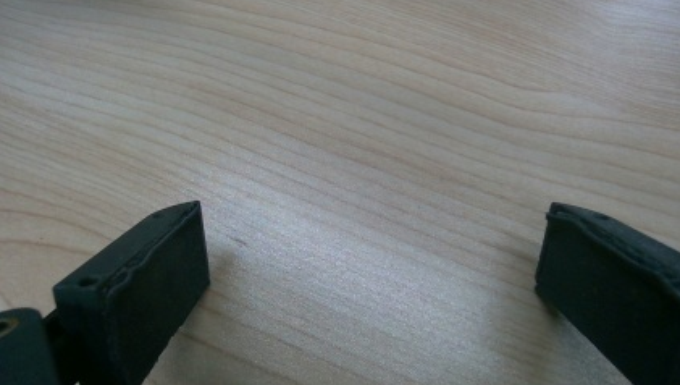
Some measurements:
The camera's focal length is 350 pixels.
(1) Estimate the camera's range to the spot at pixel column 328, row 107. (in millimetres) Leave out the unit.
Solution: 124
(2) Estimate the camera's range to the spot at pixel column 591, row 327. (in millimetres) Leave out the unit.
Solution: 68
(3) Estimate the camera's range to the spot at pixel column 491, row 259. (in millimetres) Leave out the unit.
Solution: 98
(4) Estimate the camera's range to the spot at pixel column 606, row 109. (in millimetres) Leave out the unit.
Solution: 122
